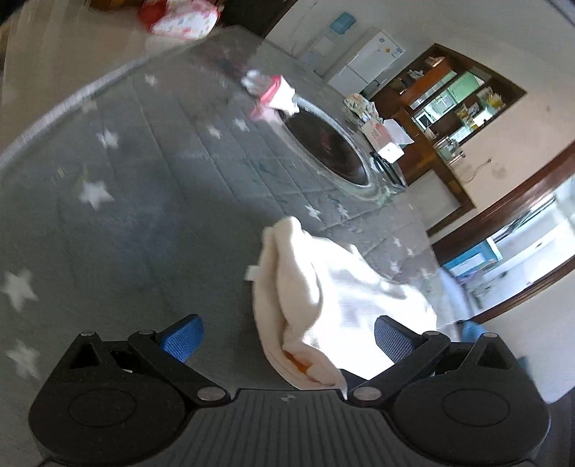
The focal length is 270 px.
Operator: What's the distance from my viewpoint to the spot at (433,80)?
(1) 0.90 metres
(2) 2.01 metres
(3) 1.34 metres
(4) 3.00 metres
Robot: 4
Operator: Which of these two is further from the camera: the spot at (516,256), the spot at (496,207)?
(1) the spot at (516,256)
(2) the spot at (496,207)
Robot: 1
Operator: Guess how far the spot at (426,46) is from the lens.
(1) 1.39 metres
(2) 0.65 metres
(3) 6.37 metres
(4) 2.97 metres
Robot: 4
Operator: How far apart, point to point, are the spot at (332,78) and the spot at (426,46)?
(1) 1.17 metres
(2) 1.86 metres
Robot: 2
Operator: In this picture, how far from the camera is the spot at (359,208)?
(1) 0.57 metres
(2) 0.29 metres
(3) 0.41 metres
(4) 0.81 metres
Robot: 3
